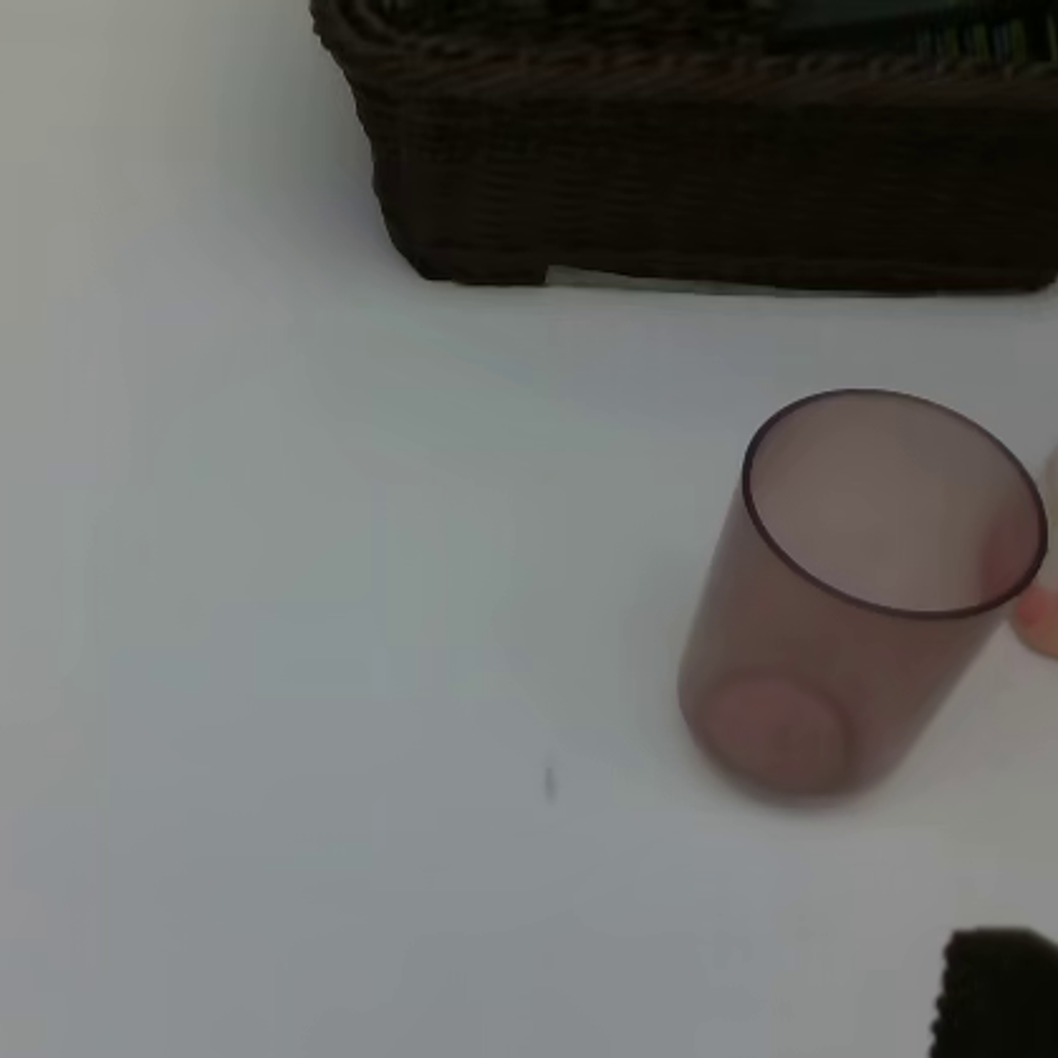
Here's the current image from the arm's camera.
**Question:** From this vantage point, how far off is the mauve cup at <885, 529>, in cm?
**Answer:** 41.2 cm

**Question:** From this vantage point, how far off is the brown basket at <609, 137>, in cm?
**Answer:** 48.6 cm

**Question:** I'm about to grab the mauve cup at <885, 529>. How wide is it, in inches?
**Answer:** 2.7 in

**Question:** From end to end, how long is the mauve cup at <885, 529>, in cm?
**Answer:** 11.3 cm

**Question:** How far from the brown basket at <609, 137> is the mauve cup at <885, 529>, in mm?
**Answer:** 159 mm

